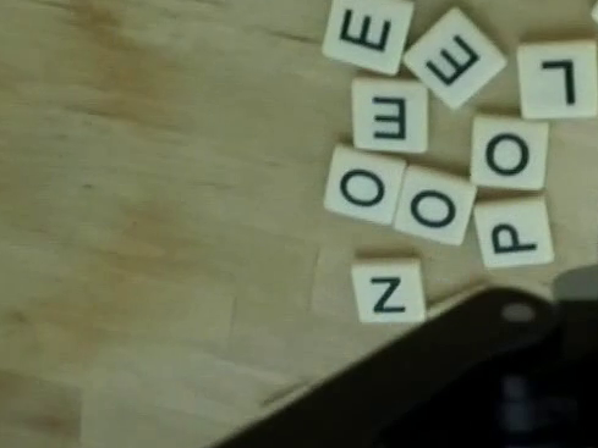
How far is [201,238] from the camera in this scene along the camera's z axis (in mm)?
257

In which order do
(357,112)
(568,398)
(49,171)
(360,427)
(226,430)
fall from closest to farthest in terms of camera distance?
(360,427), (568,398), (357,112), (49,171), (226,430)

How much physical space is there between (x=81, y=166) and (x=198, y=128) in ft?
0.119

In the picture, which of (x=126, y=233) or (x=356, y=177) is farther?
(x=126, y=233)

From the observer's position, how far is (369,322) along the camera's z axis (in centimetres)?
25.6

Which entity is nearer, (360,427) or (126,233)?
(360,427)

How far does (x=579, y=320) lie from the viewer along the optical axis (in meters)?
0.124

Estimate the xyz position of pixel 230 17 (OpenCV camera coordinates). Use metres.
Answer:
(-0.016, -0.051, 0.224)

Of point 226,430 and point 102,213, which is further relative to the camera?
point 226,430

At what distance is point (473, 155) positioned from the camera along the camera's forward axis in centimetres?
21.9

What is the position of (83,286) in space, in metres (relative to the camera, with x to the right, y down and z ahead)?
(-0.060, 0.017, 0.276)

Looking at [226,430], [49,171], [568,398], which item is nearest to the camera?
[568,398]

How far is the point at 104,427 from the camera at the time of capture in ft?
0.987

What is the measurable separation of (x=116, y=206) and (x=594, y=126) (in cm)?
13.1

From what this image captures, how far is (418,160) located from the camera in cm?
22.6

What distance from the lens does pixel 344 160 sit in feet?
0.753

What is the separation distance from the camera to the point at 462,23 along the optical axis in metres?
0.204

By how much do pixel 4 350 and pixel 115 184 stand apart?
0.073m

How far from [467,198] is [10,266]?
13.6 cm

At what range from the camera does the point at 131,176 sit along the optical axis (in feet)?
0.831

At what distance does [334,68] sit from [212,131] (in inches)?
1.50

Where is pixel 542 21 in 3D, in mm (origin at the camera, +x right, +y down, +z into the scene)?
(57, -48, 202)

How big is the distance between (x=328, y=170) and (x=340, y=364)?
0.062 metres
